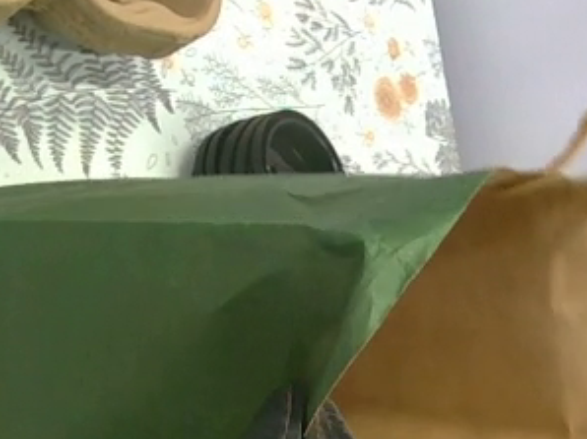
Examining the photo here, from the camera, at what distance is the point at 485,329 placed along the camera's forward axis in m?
0.354

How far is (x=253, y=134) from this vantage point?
482mm

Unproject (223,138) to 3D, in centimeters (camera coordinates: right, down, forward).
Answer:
(-4.4, -4.9, 49.7)

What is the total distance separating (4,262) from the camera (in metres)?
0.176

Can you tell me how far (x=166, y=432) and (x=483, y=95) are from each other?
71.8 centimetres

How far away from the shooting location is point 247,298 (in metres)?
0.149

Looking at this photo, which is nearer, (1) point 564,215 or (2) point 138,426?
(2) point 138,426

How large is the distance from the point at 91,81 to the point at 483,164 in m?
0.468

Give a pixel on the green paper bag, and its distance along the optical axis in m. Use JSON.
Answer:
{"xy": [52, 335], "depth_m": 0.172}

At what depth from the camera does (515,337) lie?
348 millimetres

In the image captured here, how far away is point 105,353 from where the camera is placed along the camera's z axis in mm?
165

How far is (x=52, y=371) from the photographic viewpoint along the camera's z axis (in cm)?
17.3

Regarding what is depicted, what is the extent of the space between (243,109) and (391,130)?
18.5cm

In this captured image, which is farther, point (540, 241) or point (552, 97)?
point (552, 97)

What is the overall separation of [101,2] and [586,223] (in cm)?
25.7

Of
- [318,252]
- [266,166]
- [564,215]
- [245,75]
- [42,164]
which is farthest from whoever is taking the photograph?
[245,75]

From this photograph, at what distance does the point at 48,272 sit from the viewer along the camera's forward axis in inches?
6.73

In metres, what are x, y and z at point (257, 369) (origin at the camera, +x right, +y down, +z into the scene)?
(-0.007, 0.029, 0.149)
